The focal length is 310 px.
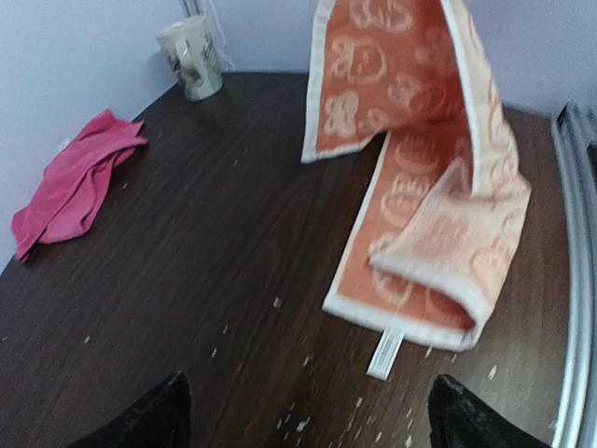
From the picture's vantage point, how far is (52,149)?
1.293 ft

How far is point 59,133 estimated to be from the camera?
397mm

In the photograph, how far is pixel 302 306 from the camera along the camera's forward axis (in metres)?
0.251

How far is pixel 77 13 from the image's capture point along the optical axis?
337mm

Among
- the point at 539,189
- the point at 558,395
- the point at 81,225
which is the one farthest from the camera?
the point at 81,225

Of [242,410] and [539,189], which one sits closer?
[242,410]

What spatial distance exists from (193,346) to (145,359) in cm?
4.8

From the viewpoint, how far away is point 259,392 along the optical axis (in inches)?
8.29

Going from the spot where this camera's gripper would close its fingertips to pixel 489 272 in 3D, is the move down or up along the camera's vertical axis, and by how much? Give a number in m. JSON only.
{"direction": "up", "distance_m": 0.022}

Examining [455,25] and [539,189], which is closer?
[455,25]

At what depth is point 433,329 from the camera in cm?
22.3

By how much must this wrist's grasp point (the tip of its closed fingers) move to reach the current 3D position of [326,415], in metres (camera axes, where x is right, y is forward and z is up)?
(0.013, 0.103, -0.075)

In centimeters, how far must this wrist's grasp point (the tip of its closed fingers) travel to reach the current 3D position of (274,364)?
14.0

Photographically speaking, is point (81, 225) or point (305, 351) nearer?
point (305, 351)

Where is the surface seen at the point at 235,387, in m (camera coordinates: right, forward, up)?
(-0.054, 0.215, -0.117)

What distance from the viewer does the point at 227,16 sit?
1.694ft

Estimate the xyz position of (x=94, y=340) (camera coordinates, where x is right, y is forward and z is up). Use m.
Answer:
(-0.207, 0.247, -0.104)

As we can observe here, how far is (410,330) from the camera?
225mm

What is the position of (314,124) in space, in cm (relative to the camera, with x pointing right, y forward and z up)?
(0.8, 30.7, 11.1)

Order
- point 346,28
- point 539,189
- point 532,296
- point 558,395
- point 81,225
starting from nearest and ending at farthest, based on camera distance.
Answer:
point 558,395 → point 532,296 → point 346,28 → point 539,189 → point 81,225

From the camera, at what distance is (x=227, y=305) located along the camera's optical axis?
258mm

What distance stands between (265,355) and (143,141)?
39.0cm

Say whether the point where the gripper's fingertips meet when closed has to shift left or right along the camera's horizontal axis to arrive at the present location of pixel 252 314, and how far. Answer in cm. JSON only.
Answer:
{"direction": "left", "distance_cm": 4.6}

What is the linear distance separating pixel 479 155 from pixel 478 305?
121mm

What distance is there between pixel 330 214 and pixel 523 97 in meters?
0.385

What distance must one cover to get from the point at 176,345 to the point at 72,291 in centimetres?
16.6

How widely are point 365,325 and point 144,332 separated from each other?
19.4 centimetres
